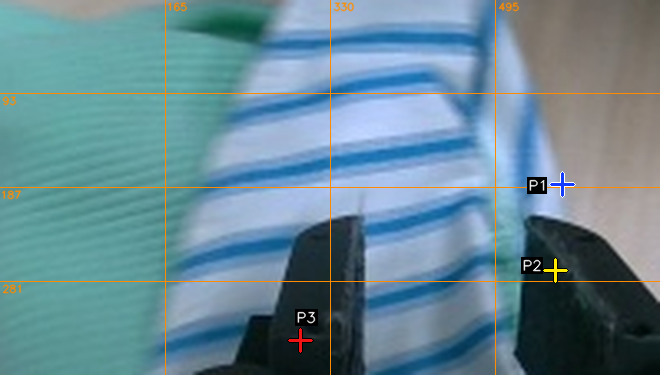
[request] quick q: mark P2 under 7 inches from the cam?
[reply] yep
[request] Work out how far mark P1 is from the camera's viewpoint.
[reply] 7.4 inches
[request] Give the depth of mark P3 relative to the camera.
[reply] 2.9 inches
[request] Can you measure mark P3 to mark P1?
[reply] 5.2 inches
